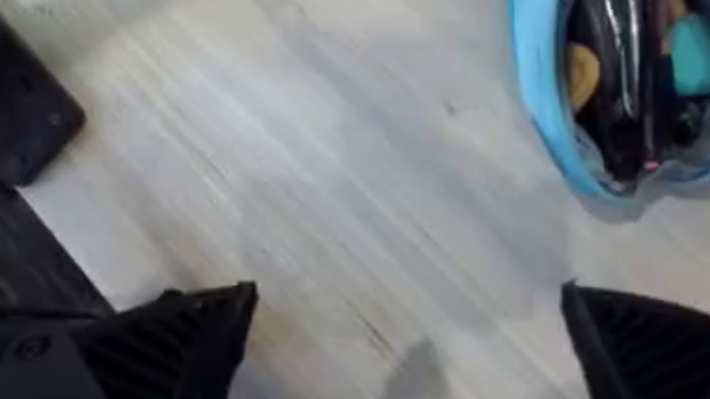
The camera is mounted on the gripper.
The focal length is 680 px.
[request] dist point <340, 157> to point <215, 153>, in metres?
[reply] 0.084m
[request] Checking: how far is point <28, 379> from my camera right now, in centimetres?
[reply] 13.2cm
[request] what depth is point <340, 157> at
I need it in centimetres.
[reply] 42.1cm
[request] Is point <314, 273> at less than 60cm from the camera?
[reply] Yes
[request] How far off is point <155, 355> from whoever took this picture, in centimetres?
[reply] 14.3cm
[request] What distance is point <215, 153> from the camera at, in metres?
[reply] 0.446m
